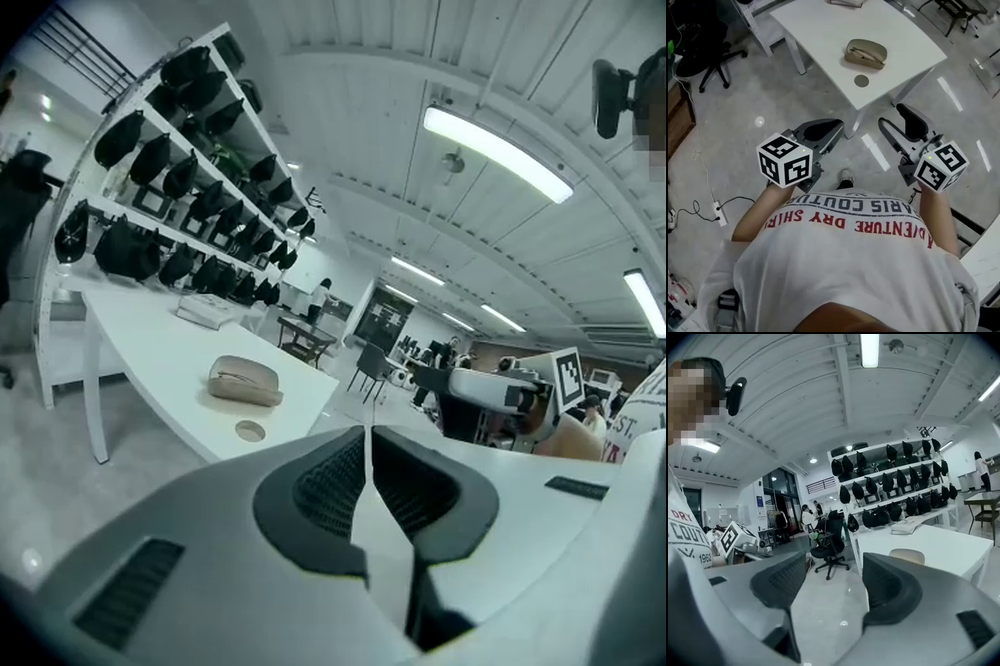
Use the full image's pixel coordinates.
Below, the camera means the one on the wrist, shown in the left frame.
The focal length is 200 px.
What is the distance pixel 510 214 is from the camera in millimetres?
1429

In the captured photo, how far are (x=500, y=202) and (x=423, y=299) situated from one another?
2.85 metres

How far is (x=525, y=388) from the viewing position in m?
0.12

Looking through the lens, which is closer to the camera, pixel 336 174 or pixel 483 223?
pixel 483 223

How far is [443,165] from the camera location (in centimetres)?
113.3

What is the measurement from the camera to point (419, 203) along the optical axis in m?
2.26

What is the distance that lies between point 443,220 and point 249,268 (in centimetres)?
256.1

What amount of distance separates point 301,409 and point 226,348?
0.33 meters

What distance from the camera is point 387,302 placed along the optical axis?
4.41 metres

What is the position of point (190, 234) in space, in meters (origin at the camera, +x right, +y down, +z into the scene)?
(-0.972, -0.642, 1.121)

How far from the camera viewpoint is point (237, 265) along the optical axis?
58.53 inches

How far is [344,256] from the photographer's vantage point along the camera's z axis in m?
4.42

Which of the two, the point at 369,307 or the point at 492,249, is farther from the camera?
the point at 369,307

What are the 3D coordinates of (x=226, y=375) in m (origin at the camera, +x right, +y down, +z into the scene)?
(-0.249, 0.098, 0.438)

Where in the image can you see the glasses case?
(244, 380)

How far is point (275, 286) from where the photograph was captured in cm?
209.3

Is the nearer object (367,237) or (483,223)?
(483,223)

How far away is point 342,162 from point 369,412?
3.46 metres

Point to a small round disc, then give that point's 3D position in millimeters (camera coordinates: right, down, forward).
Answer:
(249, 432), at (-168, 193, 356)
